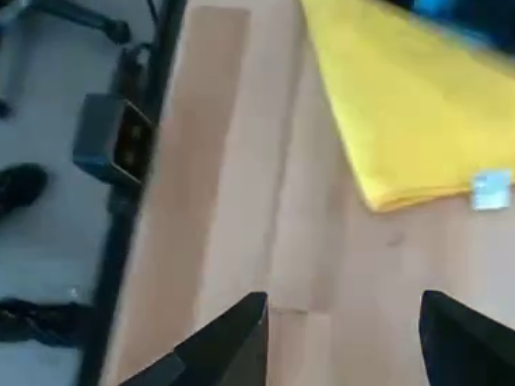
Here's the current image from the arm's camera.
the microfiber cloth depth:
304 millimetres.
the white care label breadth:
25 millimetres.
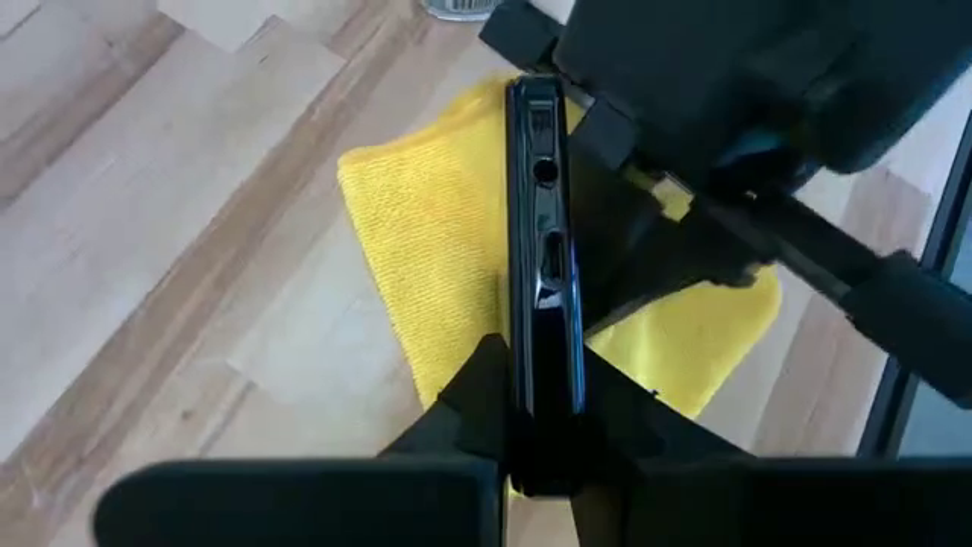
the cloth depth:
136 millimetres.
the black smartphone breadth:
11 millimetres.
